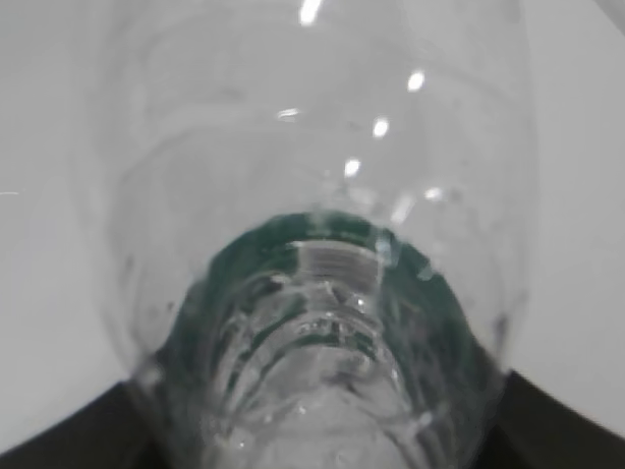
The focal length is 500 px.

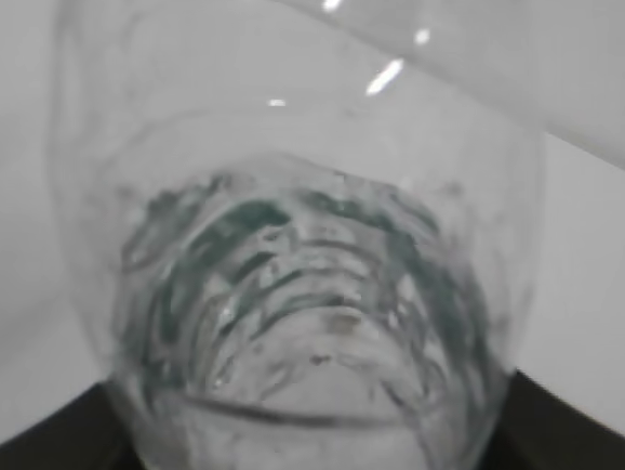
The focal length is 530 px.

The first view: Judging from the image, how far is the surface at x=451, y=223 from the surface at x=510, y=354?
8.4 cm
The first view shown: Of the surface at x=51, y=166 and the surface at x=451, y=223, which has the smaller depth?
The surface at x=51, y=166
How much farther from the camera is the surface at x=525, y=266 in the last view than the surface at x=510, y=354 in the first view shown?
6.2 cm
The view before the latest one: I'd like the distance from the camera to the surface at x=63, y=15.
25.3 cm
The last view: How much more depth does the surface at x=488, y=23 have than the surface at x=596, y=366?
11.1 cm
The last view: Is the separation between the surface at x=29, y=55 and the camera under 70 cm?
Yes
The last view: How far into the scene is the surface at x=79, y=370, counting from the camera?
25.4 cm
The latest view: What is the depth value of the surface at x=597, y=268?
36.9 cm
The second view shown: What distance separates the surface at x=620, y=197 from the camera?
42.8 cm
